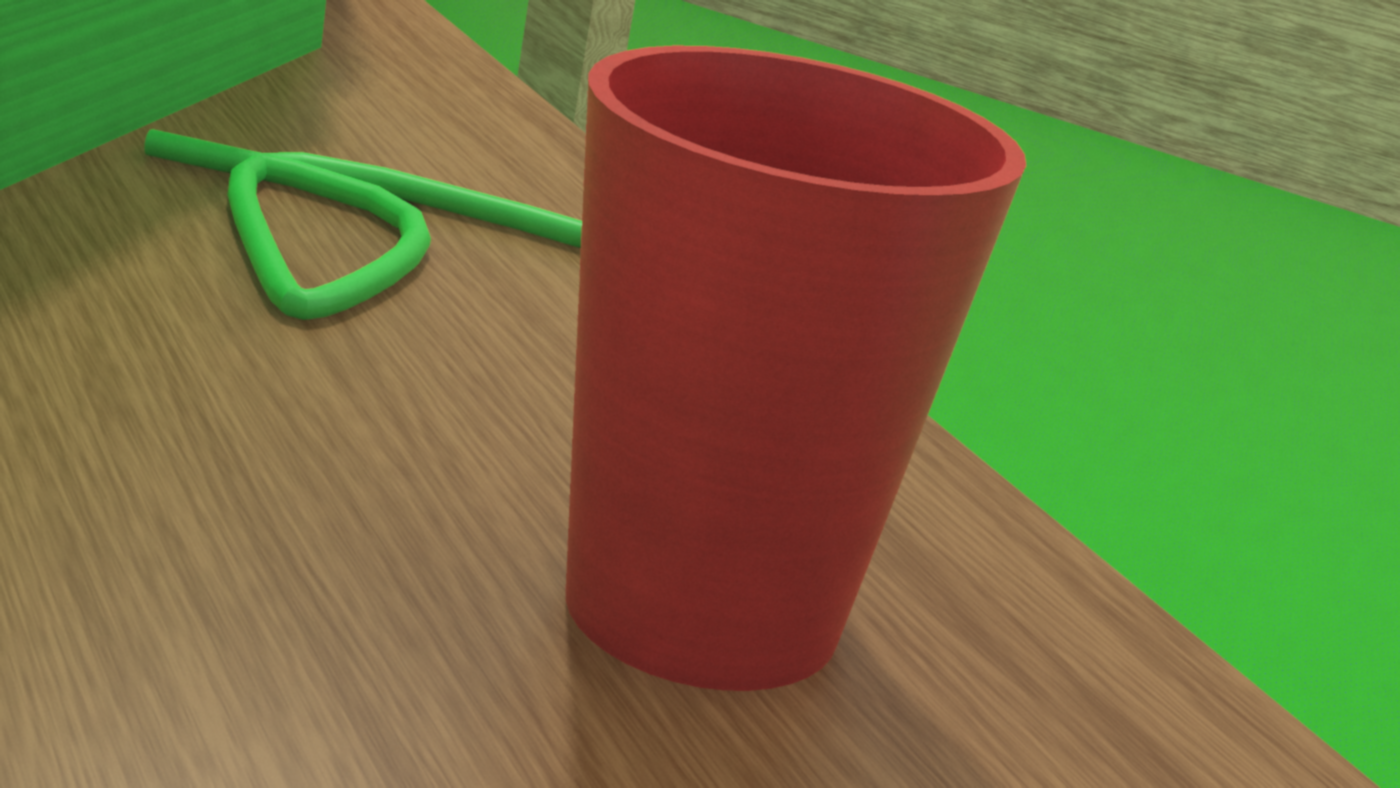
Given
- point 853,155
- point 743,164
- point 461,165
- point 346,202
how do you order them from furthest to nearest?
1. point 461,165
2. point 346,202
3. point 853,155
4. point 743,164

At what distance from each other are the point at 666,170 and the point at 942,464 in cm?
14.7

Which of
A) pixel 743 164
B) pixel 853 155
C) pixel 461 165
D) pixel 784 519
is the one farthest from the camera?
pixel 461 165

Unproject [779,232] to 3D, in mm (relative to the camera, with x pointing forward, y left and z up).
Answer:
(261, -11, 22)

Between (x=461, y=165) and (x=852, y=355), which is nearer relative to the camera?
(x=852, y=355)

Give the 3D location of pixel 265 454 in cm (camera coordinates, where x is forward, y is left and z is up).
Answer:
(34.5, 7.8, -1.1)

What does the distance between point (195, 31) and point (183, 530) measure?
0.22 meters

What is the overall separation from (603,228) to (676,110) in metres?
0.04

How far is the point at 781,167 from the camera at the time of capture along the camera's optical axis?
320mm

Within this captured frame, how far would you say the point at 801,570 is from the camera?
293mm

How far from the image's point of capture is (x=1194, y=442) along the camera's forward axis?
243.3cm

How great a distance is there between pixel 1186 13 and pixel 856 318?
11.535 feet

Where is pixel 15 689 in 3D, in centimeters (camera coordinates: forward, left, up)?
(27.0, 9.6, -4.1)

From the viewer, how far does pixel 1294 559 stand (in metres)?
2.18

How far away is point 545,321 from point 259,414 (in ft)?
0.27

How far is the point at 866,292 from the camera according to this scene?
26.7cm

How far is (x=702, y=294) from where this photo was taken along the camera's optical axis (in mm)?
269

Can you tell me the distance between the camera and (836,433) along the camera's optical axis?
280mm

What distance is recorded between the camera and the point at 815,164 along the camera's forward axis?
31.9 cm

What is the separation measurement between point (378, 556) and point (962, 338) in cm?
233.1

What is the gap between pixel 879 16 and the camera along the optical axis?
3.90 meters

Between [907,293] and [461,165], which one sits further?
[461,165]
